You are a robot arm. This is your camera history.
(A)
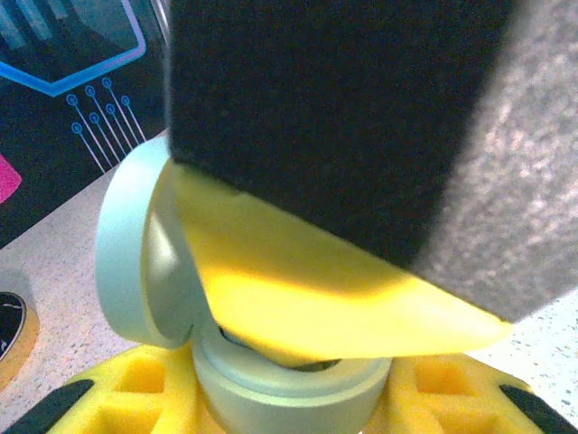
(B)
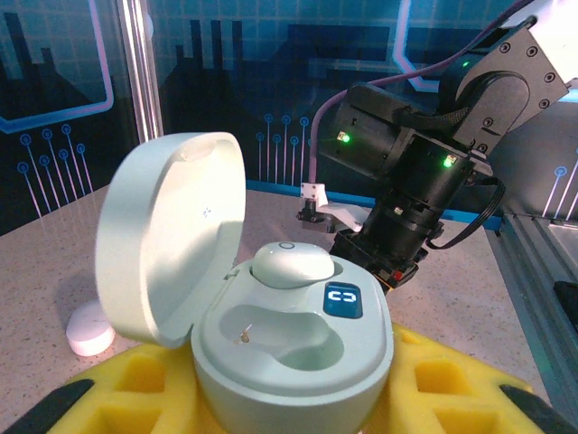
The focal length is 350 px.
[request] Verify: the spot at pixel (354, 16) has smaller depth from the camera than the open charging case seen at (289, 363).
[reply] no
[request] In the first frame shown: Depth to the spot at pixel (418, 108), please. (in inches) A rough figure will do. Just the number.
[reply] 1
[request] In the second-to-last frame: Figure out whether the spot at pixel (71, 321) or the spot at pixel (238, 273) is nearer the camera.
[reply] spot at pixel (238, 273)
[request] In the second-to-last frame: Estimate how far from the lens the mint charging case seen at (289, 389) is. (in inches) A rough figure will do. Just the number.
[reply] 2
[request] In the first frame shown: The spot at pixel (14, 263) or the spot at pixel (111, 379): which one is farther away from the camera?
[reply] spot at pixel (14, 263)
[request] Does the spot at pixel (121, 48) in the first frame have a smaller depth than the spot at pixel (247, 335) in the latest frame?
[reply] no
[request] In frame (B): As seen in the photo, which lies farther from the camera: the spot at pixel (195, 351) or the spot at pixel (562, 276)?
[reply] spot at pixel (562, 276)
